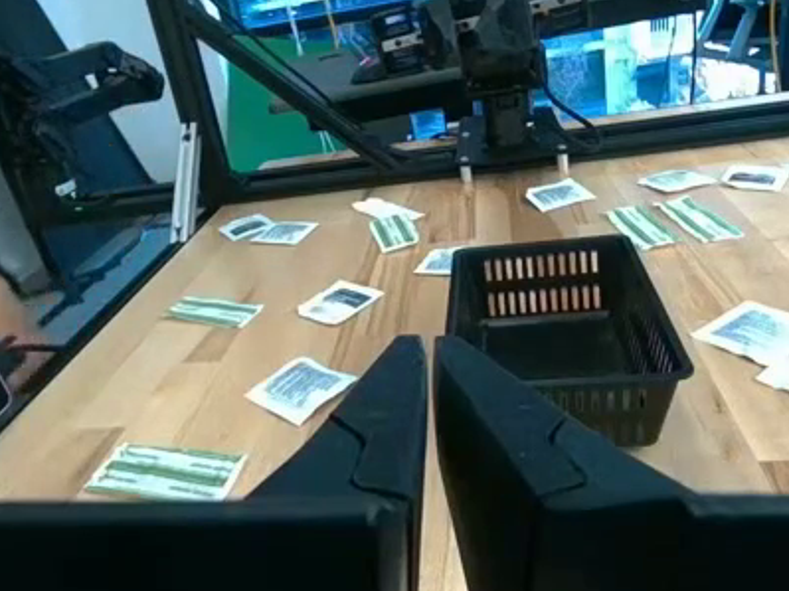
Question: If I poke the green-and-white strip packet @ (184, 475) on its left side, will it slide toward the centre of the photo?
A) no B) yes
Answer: B) yes

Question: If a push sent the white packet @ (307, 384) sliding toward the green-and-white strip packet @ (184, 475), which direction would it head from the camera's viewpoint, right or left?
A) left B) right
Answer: A) left

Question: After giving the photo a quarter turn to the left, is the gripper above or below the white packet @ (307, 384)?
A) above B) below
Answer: A) above

